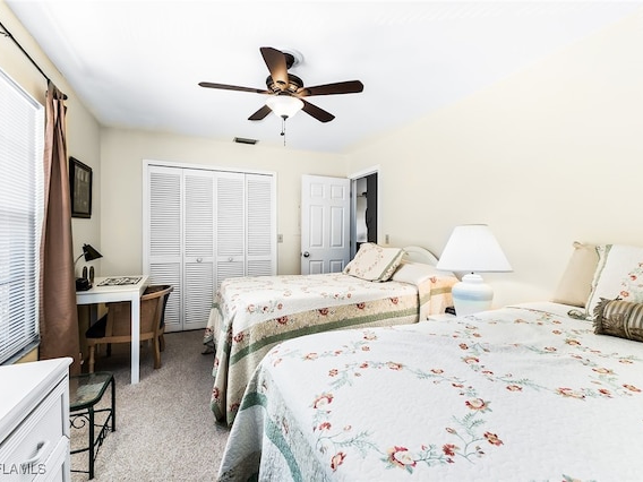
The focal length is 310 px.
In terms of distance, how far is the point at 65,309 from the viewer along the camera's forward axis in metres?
2.23

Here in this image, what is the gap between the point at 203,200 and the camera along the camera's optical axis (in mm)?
4145

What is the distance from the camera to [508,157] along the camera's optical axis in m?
2.39

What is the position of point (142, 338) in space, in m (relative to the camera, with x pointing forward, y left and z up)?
(2.74, 1.56, -0.85)

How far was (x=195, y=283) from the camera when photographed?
13.5 ft

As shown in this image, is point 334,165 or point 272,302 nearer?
point 272,302

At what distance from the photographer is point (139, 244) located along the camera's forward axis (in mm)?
3888

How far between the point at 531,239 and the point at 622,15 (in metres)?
1.38

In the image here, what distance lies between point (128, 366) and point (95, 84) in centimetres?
250

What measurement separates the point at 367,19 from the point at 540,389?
78.0 inches

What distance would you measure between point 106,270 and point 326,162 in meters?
3.25

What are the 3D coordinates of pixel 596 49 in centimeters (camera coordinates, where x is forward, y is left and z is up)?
(186, -169, 118)

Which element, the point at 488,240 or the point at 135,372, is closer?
the point at 488,240

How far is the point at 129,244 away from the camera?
3.84m

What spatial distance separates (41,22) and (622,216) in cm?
362

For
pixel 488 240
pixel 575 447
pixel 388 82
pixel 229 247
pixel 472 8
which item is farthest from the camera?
pixel 229 247

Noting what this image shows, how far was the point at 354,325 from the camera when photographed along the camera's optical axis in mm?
2455

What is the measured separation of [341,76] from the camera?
2.42 m

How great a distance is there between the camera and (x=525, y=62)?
2.21 m

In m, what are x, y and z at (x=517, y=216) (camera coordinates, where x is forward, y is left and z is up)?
(2.32, -1.50, 0.19)

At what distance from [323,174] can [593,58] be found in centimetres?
336

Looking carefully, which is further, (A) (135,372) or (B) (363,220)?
(B) (363,220)

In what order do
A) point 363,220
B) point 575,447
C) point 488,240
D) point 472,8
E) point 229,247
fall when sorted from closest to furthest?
1. point 575,447
2. point 472,8
3. point 488,240
4. point 229,247
5. point 363,220
